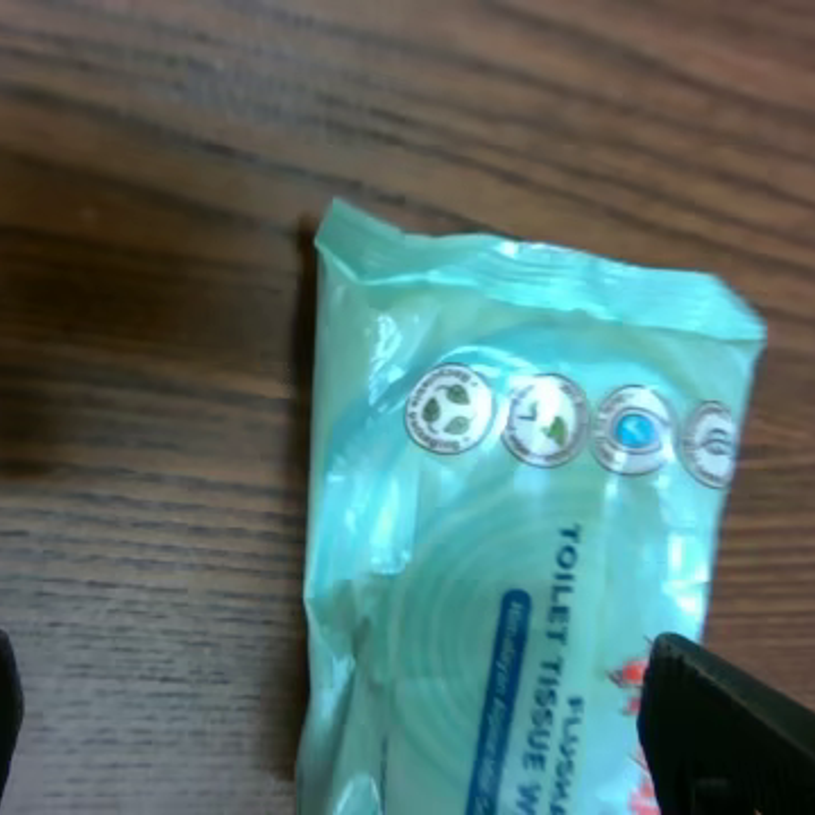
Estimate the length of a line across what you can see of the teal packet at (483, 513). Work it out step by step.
True size ~ 7.0 cm
Edges: (312, 507), (717, 523)
Size in pixels = sqrt((717 - 312)**2 + (523 - 507)**2) = 405 px
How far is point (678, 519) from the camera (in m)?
0.122
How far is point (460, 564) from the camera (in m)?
0.116
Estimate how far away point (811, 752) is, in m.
0.063
